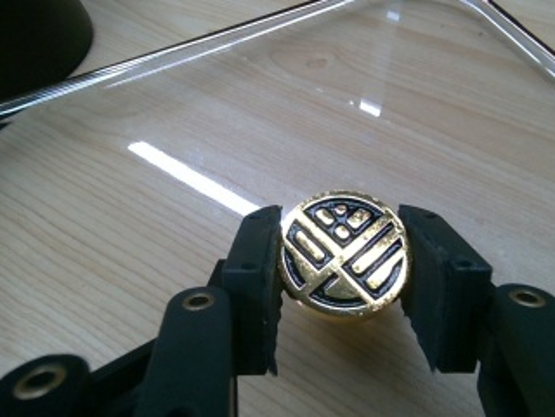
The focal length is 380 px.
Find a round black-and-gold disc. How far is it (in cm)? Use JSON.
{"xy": [344, 261], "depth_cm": 8.5}
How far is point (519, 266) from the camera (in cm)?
12.2
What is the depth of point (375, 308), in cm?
8.0
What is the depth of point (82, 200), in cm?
14.7
